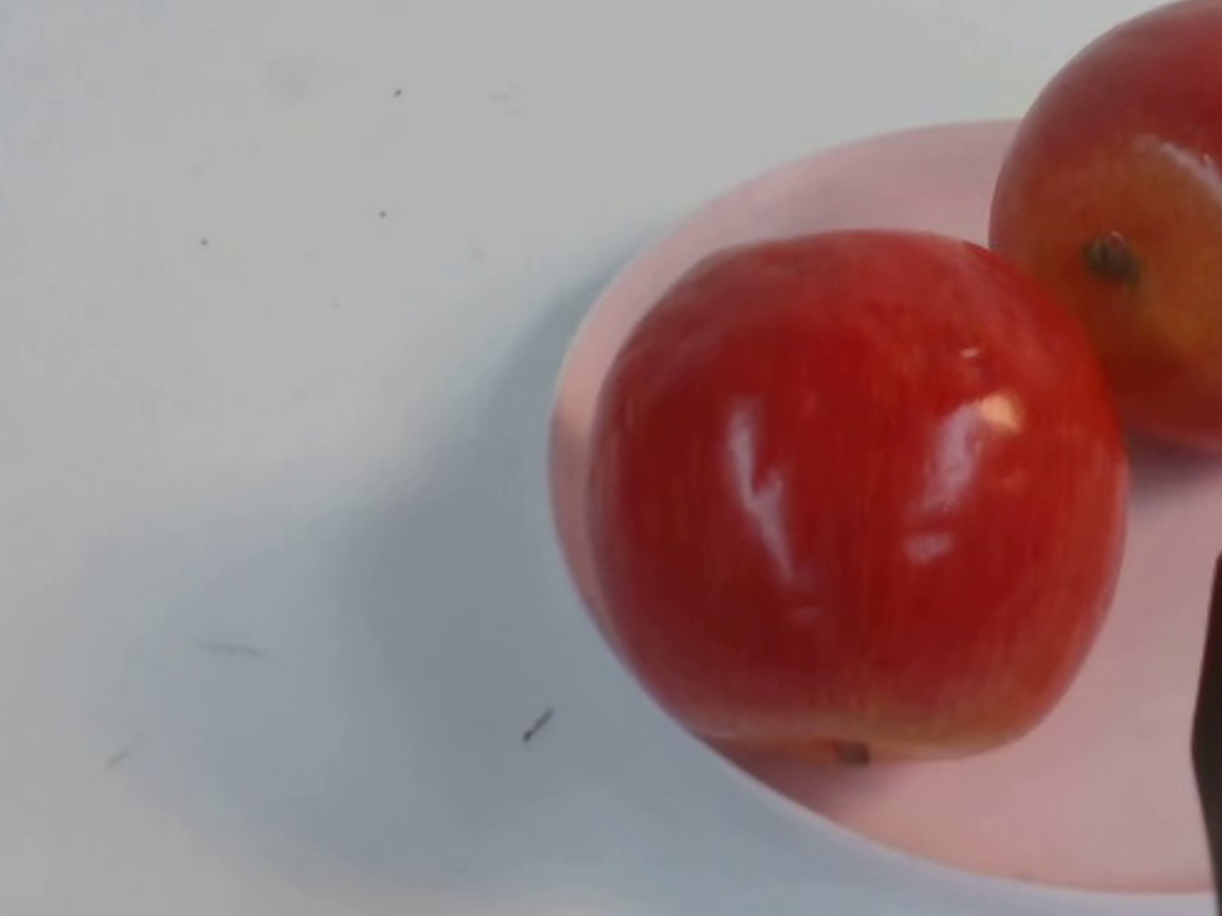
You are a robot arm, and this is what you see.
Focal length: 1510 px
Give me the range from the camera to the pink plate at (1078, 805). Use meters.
0.237m.
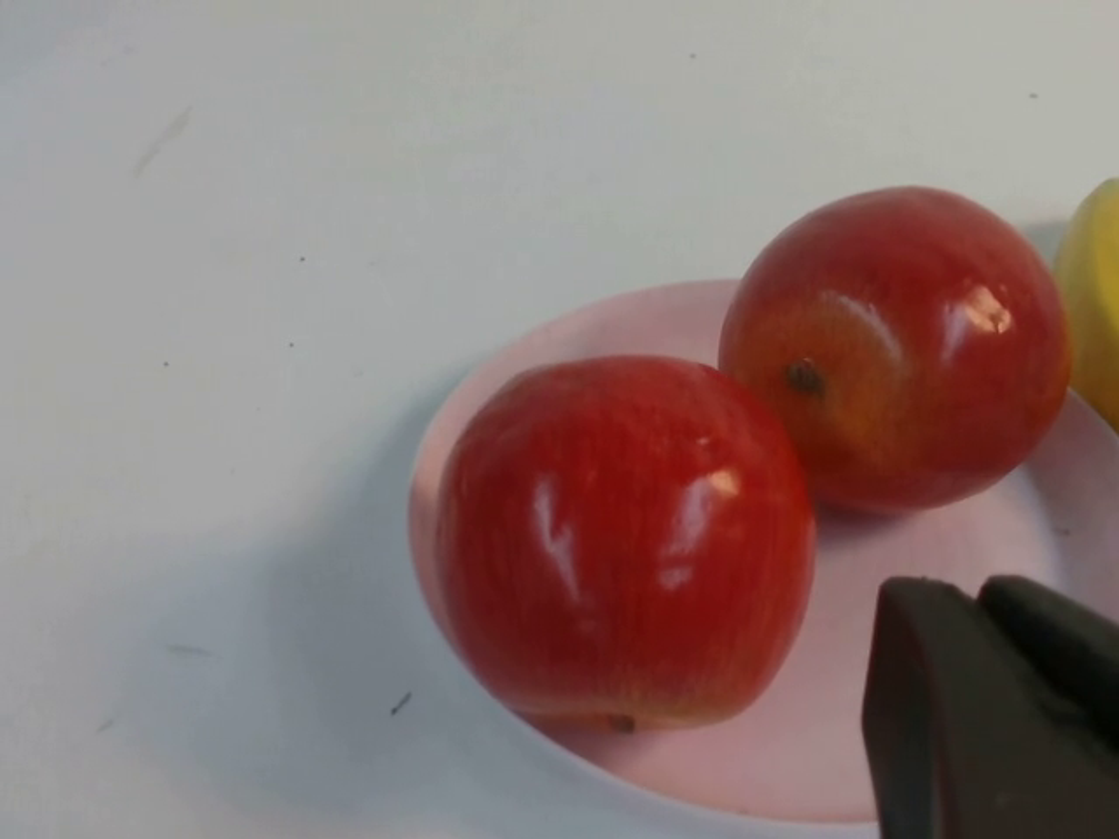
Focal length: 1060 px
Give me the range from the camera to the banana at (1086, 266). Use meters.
0.318m.
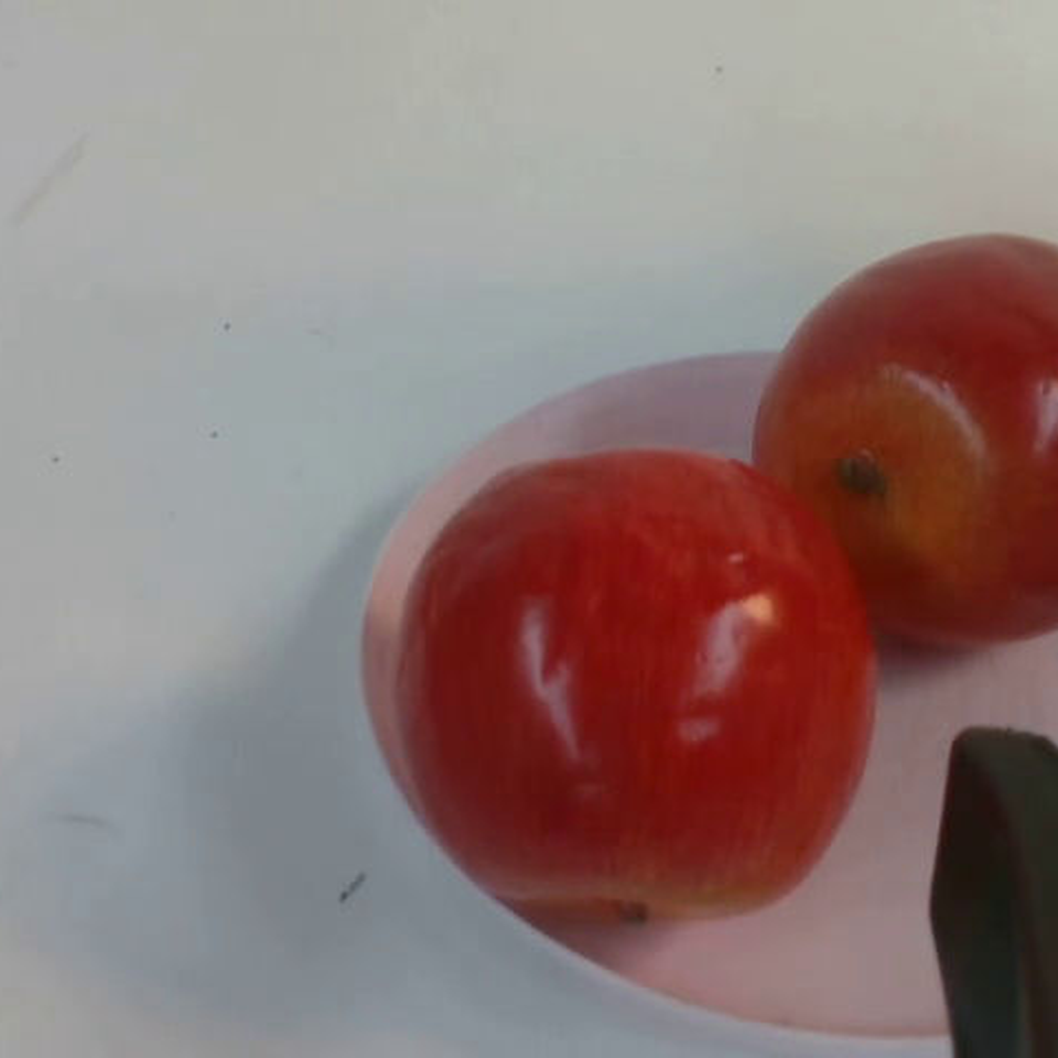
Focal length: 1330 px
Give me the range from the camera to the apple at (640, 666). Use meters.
0.191m.
